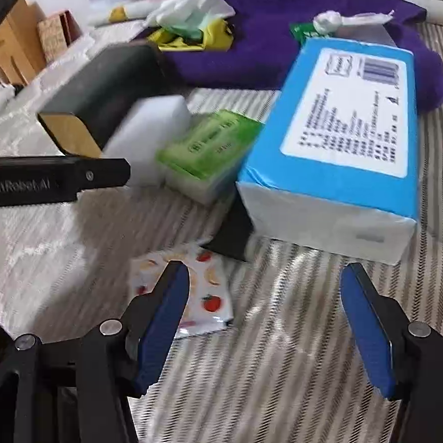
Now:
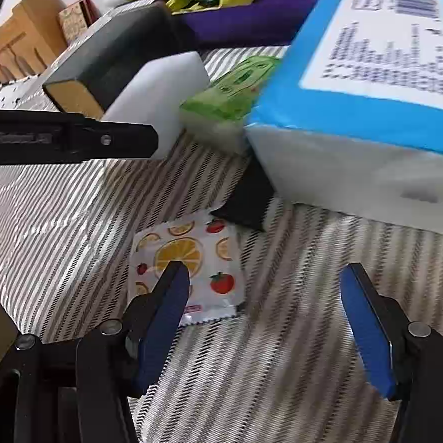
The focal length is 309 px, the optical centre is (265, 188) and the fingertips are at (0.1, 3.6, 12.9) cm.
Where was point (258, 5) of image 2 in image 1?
[238, 50]
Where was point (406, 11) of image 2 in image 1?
[370, 77]
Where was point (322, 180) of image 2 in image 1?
[294, 223]
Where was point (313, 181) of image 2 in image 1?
[287, 223]
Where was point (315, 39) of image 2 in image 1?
[293, 105]
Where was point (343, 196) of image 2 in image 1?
[310, 235]
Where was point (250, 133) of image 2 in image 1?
[240, 187]
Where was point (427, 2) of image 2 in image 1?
[390, 67]
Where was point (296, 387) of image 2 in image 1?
[275, 388]
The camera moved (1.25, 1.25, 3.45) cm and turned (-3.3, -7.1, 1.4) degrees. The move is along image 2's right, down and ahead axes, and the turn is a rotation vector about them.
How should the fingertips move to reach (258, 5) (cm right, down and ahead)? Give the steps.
In image 1: (238, 50)
Lens distortion: too large to triangulate
Estimated depth ~ 22.7 cm
Right of the camera ~ -0.6 cm
Down from the camera ~ -15.4 cm
From the fingertips = (right, down, depth) - fingertips = (-0.6, -15.4, 22.7) - (0.1, 3.6, 12.9) = (-0.7, -19.0, 9.8) cm
Between the fingers? no
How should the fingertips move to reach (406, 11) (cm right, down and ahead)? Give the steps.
In image 1: (370, 77)
Lens distortion: too large to triangulate
Estimated depth ~ 13.7 cm
Right of the camera ~ 7.8 cm
Down from the camera ~ -9.8 cm
From the fingertips = (right, down, depth) - fingertips = (7.8, -9.8, 13.7) - (0.1, 3.6, 12.9) = (7.7, -13.4, 0.8) cm
Between the fingers? no
